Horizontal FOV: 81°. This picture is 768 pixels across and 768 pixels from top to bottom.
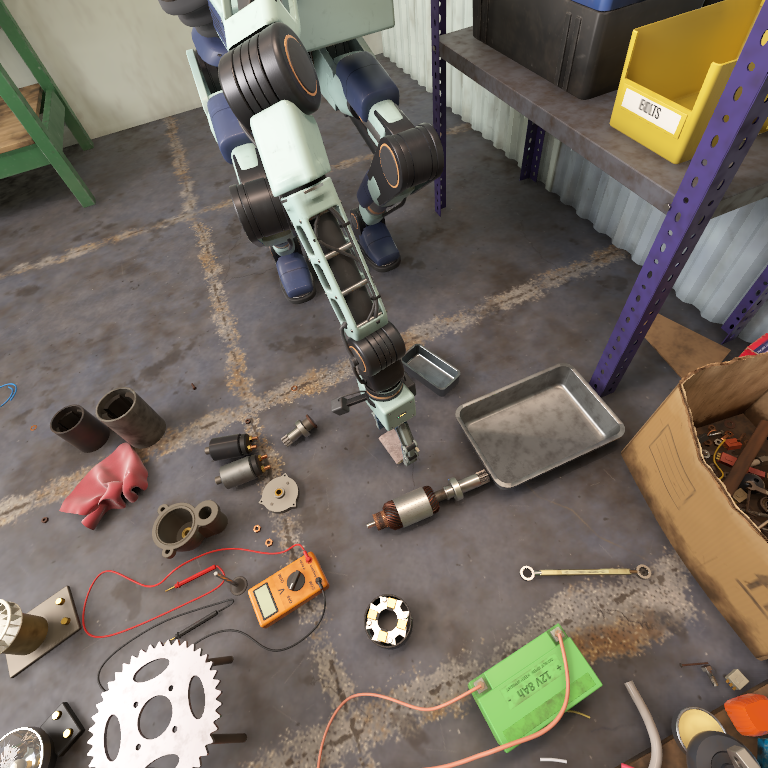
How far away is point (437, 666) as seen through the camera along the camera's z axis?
0.690m

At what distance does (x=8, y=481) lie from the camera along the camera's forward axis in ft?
3.190

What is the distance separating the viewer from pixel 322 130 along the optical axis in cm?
173.3

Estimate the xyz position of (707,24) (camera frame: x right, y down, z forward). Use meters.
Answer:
(0.468, -0.520, 0.643)

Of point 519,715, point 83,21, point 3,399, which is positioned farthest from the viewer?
point 83,21

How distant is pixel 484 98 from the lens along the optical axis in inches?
58.89

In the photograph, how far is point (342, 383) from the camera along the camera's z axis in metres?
1.023

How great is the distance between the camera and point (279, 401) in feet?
3.326

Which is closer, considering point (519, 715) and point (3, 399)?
point (519, 715)

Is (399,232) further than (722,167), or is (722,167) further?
(399,232)

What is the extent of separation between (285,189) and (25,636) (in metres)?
0.829

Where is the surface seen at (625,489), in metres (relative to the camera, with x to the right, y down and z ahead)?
(0.442, 0.193, 0.813)

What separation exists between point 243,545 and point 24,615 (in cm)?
36.2

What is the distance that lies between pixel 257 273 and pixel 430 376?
0.624 meters

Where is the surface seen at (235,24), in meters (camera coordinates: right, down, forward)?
(-0.168, -0.407, 0.503)

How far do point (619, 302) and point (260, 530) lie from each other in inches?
37.65

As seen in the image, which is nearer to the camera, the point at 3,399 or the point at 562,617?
the point at 562,617

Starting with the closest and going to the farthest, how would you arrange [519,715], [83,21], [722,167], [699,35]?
[722,167] < [519,715] < [699,35] < [83,21]

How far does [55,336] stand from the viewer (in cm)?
122.5

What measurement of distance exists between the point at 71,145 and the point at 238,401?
1711 millimetres

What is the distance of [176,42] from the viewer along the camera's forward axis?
179.6 cm

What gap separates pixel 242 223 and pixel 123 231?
982 millimetres

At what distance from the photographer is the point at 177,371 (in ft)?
3.611
